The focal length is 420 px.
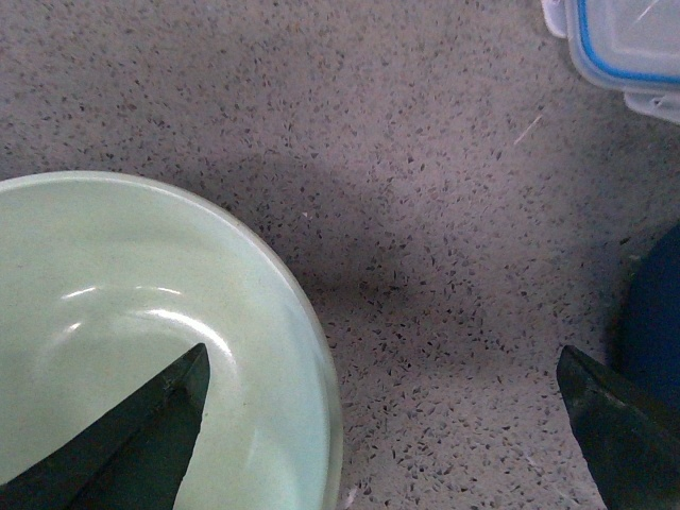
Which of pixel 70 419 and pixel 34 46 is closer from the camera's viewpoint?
pixel 70 419

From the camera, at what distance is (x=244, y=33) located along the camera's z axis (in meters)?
0.181

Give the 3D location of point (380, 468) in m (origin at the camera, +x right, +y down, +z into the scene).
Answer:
(0.014, 0.074, 0.149)

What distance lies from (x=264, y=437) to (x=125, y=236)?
7.8cm

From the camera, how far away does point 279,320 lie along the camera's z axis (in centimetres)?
10.9

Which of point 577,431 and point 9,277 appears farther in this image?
point 9,277

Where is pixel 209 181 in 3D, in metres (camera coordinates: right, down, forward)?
(-0.051, -0.031, 0.166)

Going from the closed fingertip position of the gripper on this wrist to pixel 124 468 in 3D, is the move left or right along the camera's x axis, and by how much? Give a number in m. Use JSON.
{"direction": "left", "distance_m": 0.043}

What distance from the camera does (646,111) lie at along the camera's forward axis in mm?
181

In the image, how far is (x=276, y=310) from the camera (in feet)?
0.356

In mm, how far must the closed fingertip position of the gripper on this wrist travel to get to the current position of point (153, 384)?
48

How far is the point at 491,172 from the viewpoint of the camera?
178mm

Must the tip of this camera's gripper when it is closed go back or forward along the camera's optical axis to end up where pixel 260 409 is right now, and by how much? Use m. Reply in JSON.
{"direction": "forward", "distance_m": 0.043}

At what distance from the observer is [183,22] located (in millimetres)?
179

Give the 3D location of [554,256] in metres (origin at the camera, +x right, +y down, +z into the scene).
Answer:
(0.087, -0.001, 0.172)

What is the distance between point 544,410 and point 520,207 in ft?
0.264

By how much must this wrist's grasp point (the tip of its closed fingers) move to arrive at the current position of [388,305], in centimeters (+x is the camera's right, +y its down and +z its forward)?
(1.0, -0.5, 6.2)

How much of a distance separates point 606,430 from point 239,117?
0.522 ft

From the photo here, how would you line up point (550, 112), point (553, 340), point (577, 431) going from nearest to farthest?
point (577, 431), point (553, 340), point (550, 112)

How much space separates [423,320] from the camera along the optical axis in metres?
0.162

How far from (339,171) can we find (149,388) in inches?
4.51

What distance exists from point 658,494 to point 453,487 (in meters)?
0.088

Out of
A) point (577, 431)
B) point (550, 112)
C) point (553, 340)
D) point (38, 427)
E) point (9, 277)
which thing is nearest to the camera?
point (577, 431)

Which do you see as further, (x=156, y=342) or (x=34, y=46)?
(x=34, y=46)

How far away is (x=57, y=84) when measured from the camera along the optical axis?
168mm

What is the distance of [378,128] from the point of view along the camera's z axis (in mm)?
177

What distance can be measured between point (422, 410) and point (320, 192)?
0.091 meters
